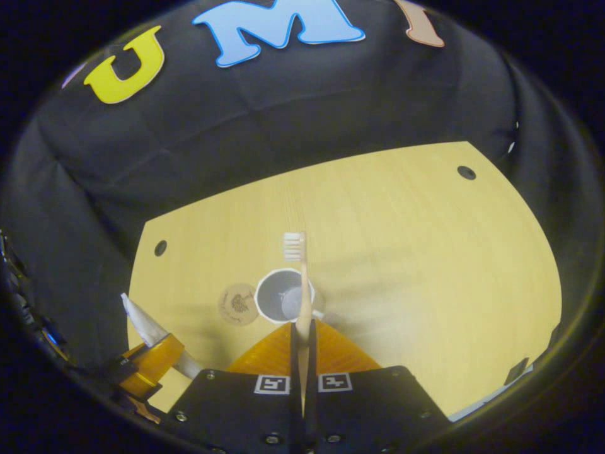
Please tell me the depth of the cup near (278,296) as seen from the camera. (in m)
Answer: Somewhere near 0.298 meters.
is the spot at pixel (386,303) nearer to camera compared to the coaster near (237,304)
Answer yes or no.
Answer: yes
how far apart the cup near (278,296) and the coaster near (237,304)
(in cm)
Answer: Looks like 9.1 centimeters.
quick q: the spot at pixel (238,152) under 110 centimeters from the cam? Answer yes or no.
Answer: yes
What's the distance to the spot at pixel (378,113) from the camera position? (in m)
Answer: Around 0.486 meters.
